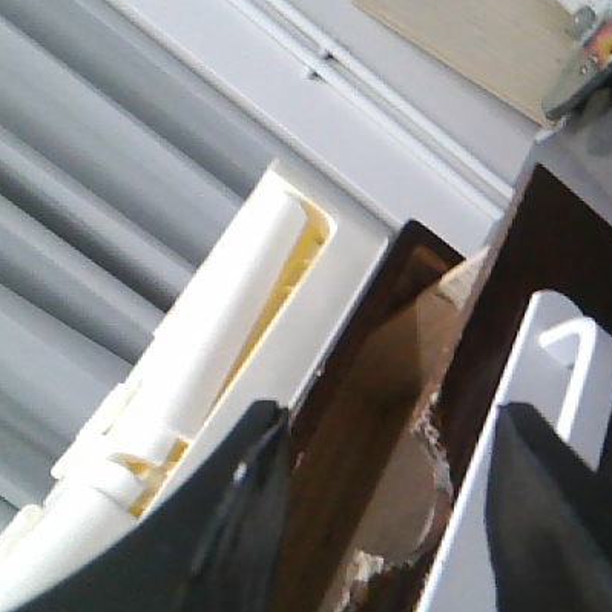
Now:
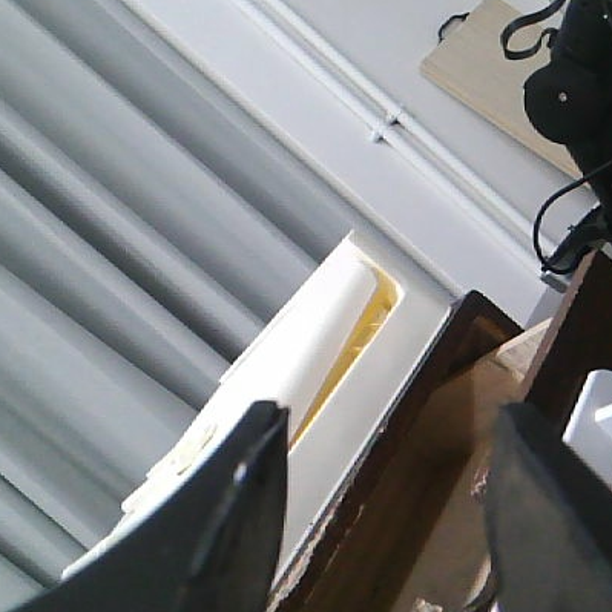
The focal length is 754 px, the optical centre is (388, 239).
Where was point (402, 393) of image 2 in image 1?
[339, 333]
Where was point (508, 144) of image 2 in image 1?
[446, 76]
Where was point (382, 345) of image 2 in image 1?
[315, 284]
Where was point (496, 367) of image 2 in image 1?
[439, 300]
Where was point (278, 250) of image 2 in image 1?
[211, 195]
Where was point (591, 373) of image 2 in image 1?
[534, 295]
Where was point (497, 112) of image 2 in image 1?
[432, 41]
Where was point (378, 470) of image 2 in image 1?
[315, 415]
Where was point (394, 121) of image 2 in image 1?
[328, 56]
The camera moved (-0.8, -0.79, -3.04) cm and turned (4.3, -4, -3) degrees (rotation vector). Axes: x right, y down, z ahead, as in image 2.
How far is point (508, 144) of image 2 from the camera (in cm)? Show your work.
Match in image 1: (446, 76)
Lens distortion: small
Corrected for the turn = (446, 76) rotated by (-4.3, 4, 3) degrees = (505, 138)
Disparity in y = 138 - 144 = -6 px, too small to triangulate
Estimated depth: about 134.6 cm
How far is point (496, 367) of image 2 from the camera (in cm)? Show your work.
Match in image 1: (439, 300)
Lens distortion: small
Corrected for the turn = (439, 300) rotated by (-4.3, 4, 3) degrees = (488, 362)
Disparity in x = 488 - 496 = -8 px, too small to triangulate
Estimated depth: about 42.2 cm
